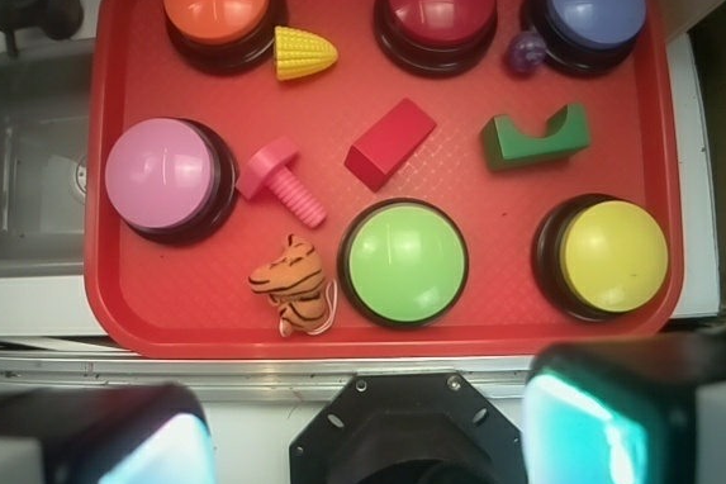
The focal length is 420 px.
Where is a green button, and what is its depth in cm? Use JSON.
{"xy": [403, 262], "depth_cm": 25.5}
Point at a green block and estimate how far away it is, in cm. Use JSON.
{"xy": [535, 141], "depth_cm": 26.2}
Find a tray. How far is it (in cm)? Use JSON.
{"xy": [393, 331], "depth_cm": 28.2}
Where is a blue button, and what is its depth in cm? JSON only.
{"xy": [596, 0], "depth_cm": 26.2}
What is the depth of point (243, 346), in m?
0.273
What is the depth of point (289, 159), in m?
0.278
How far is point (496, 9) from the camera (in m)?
0.272
